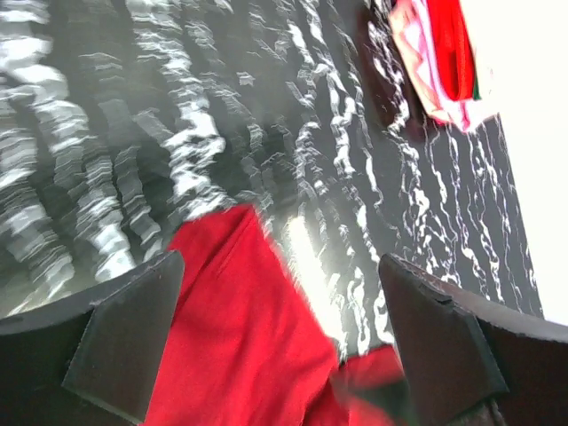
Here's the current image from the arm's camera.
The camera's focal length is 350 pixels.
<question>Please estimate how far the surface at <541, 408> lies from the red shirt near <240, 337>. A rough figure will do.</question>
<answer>15 inches</answer>
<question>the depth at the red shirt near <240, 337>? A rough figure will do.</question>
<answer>16 inches</answer>
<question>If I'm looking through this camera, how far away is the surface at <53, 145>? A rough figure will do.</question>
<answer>13 inches</answer>
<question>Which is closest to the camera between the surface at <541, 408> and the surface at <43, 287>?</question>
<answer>the surface at <541, 408></answer>
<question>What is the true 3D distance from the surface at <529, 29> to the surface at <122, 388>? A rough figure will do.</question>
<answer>26 inches</answer>
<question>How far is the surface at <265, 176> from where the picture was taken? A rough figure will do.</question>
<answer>17 inches</answer>
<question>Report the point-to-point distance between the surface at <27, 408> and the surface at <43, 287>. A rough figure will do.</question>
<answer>13 inches</answer>
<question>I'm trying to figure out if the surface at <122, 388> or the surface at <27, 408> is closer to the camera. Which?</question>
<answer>the surface at <27, 408></answer>
